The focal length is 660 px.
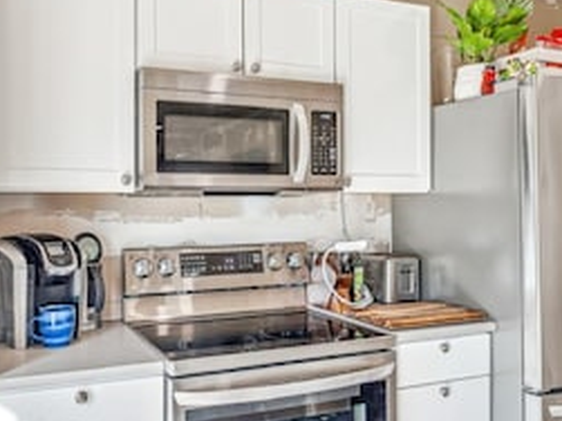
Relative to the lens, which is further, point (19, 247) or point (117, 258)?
point (117, 258)

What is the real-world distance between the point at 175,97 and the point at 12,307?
840mm

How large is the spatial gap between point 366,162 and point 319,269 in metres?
0.50

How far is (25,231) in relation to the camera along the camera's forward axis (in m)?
2.27

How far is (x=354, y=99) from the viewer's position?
2.57 meters

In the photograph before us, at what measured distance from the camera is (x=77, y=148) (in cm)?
207

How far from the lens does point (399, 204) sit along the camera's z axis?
299 centimetres

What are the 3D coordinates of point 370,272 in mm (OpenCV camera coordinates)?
(364, 260, 2735)

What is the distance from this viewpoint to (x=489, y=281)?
2469mm

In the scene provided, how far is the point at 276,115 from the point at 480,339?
3.62ft

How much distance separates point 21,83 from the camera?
1983 millimetres

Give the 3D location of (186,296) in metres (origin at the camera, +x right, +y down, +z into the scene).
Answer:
(-0.36, 0.33, 2.49)

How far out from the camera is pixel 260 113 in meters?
2.32

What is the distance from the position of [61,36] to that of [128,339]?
0.98 metres

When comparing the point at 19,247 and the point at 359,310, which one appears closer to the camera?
the point at 19,247

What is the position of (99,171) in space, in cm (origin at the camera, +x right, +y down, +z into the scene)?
(-59, -12, 210)

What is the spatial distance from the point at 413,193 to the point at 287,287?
664 millimetres

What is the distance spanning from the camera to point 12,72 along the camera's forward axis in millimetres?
1970

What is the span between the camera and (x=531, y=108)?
7.54 feet

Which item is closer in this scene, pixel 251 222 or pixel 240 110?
pixel 240 110

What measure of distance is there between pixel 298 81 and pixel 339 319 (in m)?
0.90
